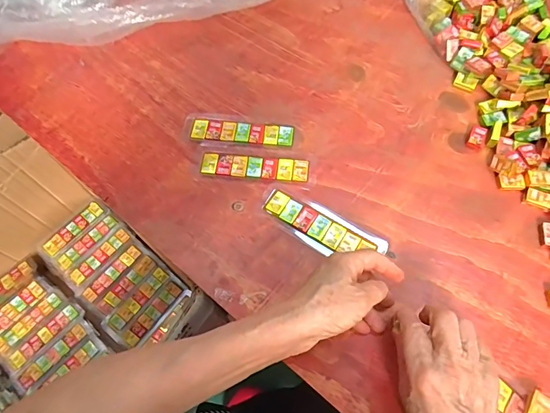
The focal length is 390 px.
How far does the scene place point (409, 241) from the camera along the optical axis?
40.0 centimetres

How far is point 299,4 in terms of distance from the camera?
1.808 feet

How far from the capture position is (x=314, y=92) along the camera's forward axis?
0.488 meters

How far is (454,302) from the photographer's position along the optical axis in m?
0.371

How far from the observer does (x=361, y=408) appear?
33.3 centimetres

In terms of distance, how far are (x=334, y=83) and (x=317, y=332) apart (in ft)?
1.077

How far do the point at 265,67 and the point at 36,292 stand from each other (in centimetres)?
55.6

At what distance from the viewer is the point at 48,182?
0.652m

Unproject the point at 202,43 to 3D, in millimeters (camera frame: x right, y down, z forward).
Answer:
(-99, -223, 527)

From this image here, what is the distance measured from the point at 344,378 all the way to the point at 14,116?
494 mm

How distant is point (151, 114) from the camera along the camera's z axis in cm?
47.9

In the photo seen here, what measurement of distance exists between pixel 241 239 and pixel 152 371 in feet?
0.539

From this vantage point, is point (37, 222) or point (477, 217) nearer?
point (477, 217)

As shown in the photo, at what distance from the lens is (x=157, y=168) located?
0.443 metres

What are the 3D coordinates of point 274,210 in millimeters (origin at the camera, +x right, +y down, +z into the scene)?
(0, 4, 410)

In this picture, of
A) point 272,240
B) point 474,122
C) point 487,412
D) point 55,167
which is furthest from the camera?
point 55,167

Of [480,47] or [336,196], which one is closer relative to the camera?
[336,196]

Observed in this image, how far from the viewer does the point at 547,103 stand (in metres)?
0.417

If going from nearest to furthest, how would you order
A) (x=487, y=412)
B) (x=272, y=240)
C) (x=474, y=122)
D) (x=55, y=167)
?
(x=487, y=412), (x=272, y=240), (x=474, y=122), (x=55, y=167)

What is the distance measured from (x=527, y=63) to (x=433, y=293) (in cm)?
31.0

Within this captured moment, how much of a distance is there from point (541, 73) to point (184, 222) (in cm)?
44.3

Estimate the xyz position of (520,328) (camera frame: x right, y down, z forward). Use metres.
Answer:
(0.228, 0.114, 0.358)

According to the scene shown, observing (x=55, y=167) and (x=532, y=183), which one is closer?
(x=532, y=183)
